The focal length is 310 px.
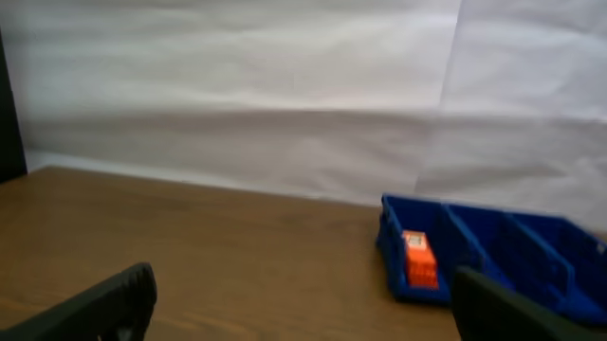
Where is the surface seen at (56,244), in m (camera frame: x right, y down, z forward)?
(-0.333, 0.102, 0.422)

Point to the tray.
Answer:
[531, 275]

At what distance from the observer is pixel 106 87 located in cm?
61.0

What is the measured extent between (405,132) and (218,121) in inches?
14.35

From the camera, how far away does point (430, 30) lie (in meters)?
0.533

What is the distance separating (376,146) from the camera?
0.604 metres

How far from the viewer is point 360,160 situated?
618 mm

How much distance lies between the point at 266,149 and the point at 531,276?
47.4 cm

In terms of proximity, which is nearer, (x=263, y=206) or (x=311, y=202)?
(x=263, y=206)

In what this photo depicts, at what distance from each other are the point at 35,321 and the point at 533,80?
71.4cm

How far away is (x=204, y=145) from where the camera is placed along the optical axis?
2.072 feet

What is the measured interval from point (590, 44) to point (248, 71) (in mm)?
606

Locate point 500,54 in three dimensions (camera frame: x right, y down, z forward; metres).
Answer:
(0.361, -0.208, 0.541)

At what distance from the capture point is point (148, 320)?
97 mm

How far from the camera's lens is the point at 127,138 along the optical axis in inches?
25.17

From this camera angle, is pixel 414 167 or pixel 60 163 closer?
pixel 414 167

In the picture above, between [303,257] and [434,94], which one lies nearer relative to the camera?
[303,257]

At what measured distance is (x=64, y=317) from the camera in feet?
0.216

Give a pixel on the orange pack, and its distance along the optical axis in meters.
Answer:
(418, 260), 0.408 meters
